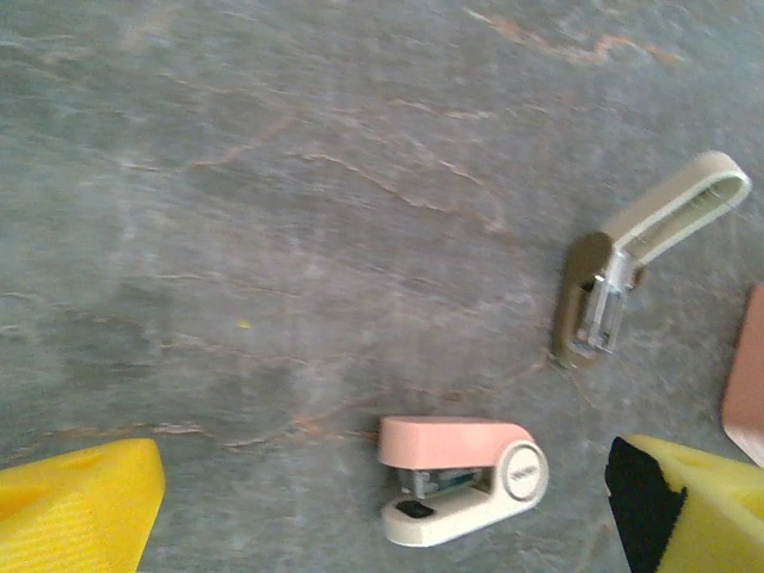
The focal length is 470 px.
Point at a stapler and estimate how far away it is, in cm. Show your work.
Location: (470, 472)
Edges: (463, 418), (463, 534)
Span in the image = 534 − 418 = 116 px
Actual span ≈ 4.0 cm
Distance = focal length × actual span / span in the image = 470 × 4.0 / 116 = 16.2 cm
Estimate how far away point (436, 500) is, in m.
0.173
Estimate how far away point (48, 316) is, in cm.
13.4
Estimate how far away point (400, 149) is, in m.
0.196
